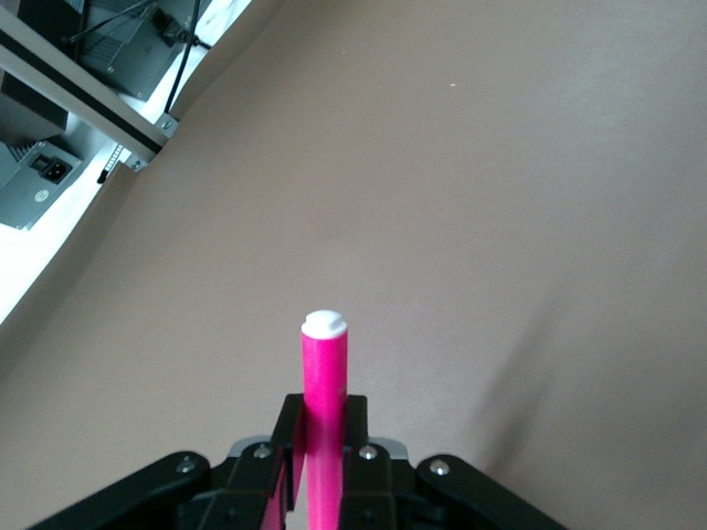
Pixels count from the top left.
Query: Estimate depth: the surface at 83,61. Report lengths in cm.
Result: Approximately 52.3 cm
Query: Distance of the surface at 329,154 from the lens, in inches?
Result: Approximately 16.8 in
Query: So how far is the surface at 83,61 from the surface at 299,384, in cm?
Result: Approximately 48.3 cm
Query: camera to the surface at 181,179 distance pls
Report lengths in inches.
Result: Approximately 19.0 in
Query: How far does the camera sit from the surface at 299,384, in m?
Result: Approximately 0.370 m
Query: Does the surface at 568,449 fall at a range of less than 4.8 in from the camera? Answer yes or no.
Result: No
